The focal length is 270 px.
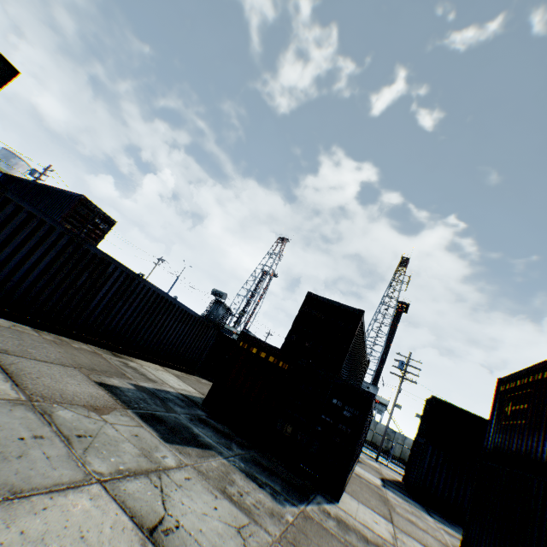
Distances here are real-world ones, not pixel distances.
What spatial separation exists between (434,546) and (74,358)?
11783 mm

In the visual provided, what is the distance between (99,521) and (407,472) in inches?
875

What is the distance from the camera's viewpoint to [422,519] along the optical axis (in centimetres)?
1086

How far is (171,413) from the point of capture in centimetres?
732

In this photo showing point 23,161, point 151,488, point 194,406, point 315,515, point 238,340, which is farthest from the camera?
point 23,161

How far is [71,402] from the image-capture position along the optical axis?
4961 millimetres

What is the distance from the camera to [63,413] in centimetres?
448

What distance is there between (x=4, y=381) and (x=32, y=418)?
1.14 meters

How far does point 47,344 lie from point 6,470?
5.69m

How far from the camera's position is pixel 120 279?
10.2 metres

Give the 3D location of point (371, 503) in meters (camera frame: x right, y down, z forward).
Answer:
(3.24, 7.63, 9.05)

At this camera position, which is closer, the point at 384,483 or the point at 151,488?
the point at 151,488

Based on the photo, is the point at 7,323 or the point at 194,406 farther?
the point at 194,406

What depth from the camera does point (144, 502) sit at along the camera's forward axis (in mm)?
3457

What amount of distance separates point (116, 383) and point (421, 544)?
9.57 metres

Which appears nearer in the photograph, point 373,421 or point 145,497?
point 145,497

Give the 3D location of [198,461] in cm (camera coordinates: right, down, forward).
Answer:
(-146, 369, 535)

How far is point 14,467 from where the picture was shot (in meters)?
2.93

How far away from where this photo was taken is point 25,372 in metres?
5.18

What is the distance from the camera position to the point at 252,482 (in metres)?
5.75

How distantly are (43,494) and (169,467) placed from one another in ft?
7.07

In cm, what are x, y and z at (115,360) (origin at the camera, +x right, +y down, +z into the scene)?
(-560, 308, 972)

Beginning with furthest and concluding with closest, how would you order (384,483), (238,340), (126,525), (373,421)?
(373,421) → (384,483) → (238,340) → (126,525)
